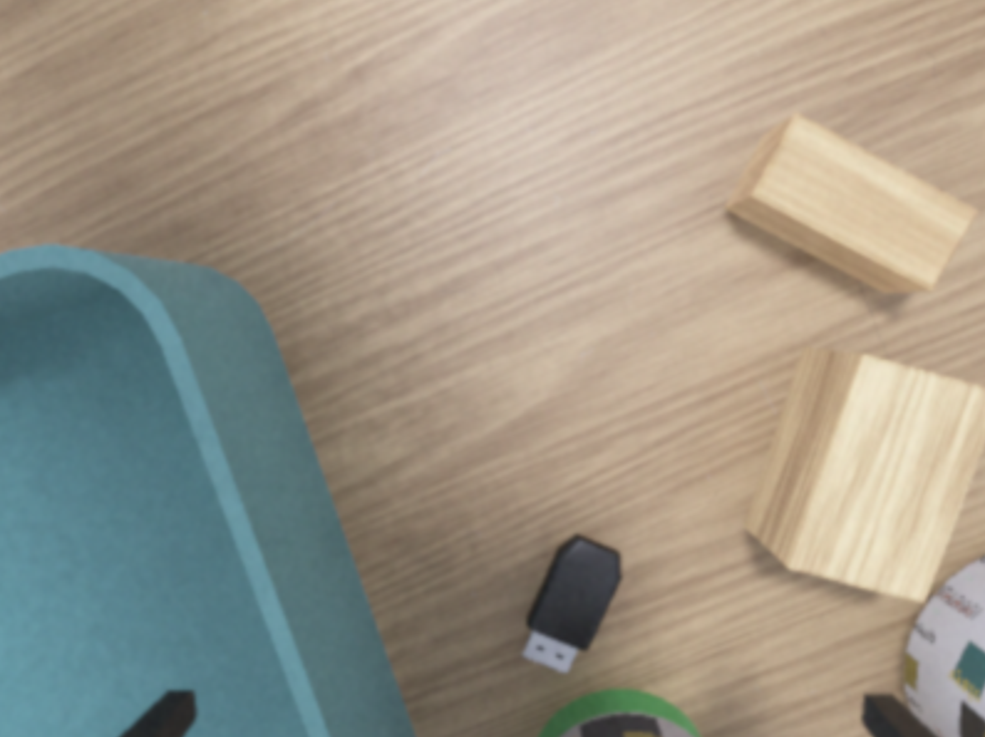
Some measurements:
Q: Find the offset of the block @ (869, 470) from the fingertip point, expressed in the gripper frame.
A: 0.082 m to the right; 0.014 m up; 0.084 m forward
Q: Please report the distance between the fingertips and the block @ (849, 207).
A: Approximately 0.147 m
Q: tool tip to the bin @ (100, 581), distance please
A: Approximately 0.174 m
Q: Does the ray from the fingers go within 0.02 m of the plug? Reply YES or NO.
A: NO
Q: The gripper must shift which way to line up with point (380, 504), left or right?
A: Left
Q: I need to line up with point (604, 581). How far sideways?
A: 0.023 m to the right
